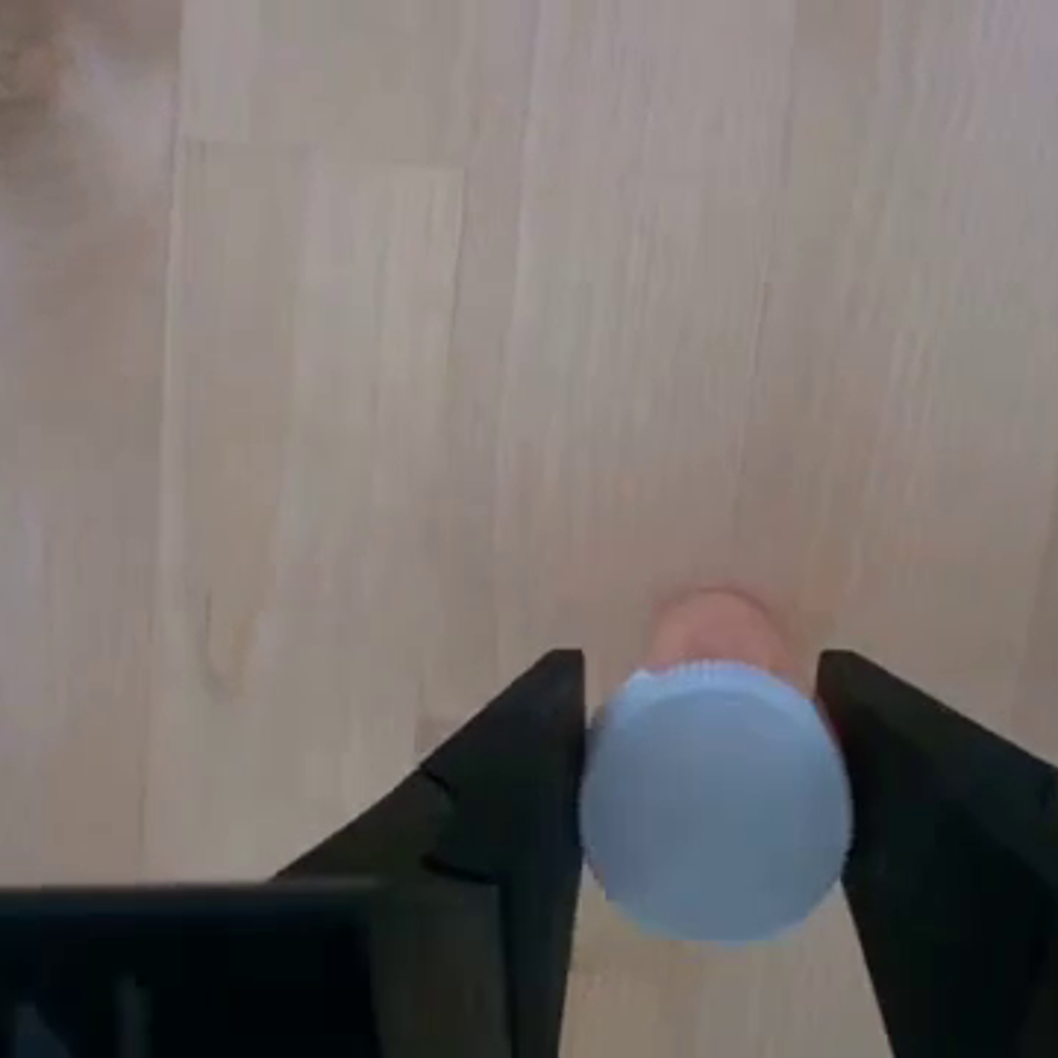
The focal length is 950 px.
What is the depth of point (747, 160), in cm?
14.1
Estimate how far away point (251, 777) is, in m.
0.161
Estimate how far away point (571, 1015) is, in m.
0.161
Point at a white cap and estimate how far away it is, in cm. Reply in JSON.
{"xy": [715, 800], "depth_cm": 8.8}
